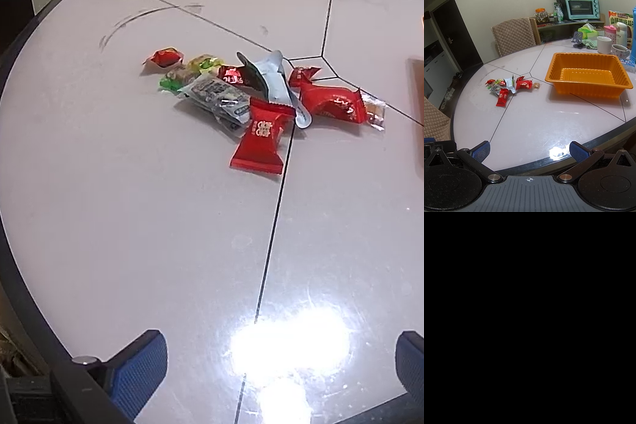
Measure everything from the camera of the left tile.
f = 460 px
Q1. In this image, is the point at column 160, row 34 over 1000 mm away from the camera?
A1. no

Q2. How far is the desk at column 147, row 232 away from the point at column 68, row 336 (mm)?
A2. about 108 mm

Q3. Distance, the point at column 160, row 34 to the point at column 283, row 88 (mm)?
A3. about 211 mm

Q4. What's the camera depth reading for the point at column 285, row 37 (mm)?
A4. about 560 mm

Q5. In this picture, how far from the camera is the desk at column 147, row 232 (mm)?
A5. about 374 mm

